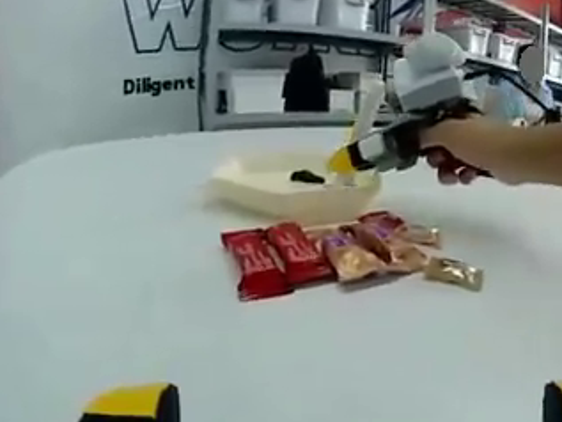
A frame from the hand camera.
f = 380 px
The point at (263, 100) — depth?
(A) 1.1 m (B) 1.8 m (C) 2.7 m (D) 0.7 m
(C)
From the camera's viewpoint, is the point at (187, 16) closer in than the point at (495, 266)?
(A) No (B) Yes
(A)
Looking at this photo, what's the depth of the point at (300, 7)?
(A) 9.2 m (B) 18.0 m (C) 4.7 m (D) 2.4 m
(D)
